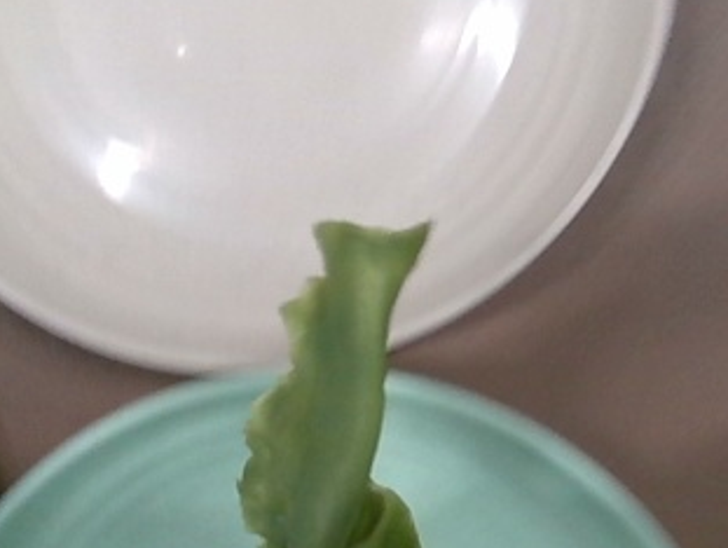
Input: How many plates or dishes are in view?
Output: Two
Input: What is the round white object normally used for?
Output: It is normally used for holding or serving food.
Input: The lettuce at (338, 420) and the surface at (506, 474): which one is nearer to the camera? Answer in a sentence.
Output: The lettuce at (338, 420) is closer.
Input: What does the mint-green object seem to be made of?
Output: Smooth plastic or glazed ceramic
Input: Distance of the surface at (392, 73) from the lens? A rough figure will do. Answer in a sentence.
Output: It's roughly 0.22 metres from the lens.
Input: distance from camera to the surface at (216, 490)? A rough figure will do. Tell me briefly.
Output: About 0.23 metres from the camera.
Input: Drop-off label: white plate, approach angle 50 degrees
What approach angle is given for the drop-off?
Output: 50 degrees
